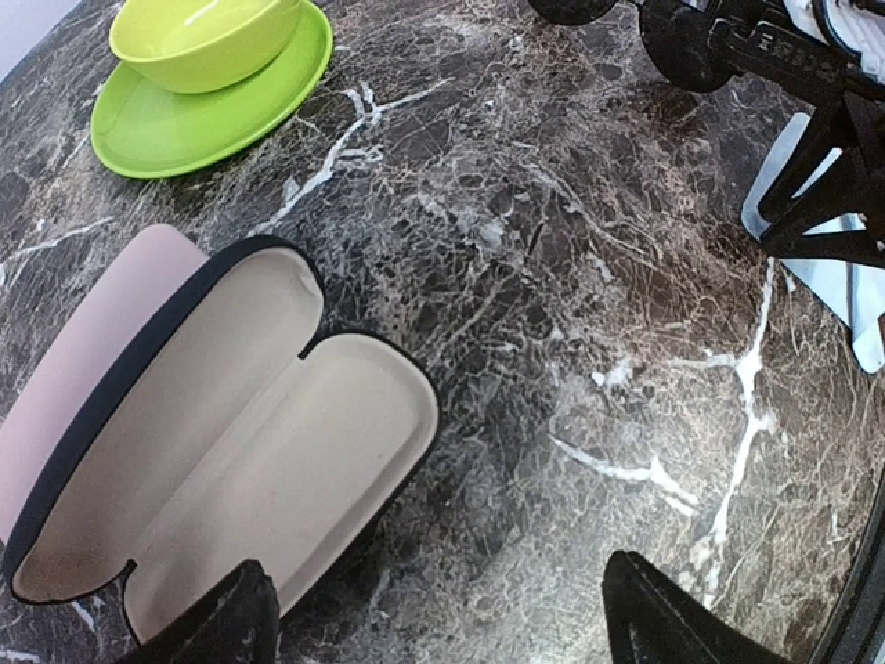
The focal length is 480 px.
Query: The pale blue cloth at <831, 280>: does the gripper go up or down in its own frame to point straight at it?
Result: up
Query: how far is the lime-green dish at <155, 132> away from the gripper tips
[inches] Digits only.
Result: 10.2
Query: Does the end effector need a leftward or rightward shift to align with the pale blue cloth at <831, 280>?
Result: right
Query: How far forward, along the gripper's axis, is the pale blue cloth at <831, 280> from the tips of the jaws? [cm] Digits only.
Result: 12.6
